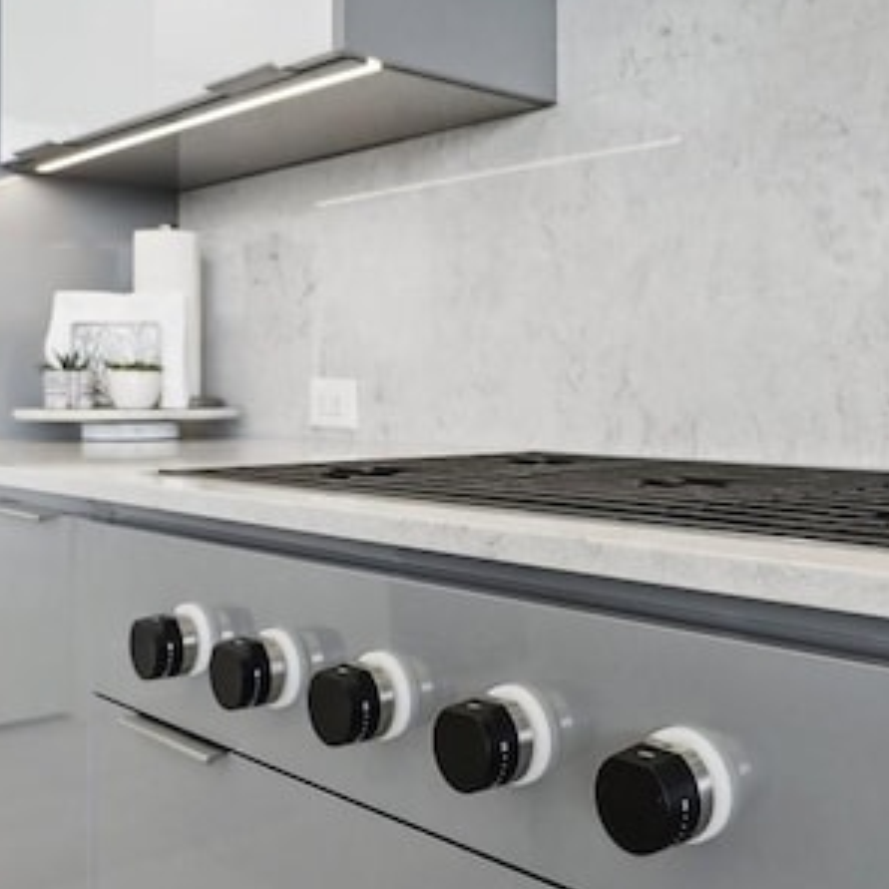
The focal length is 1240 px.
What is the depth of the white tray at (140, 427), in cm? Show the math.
Edges: (14, 420), (240, 417)
Actual size ≈ 38.8 cm
Size in pixels = √((240 - 14)² + (420 - 417)²) = 226 px
Depth = focal length · actual size / size in pixels = 1240 · 38.8 / 226 = 212.9 cm
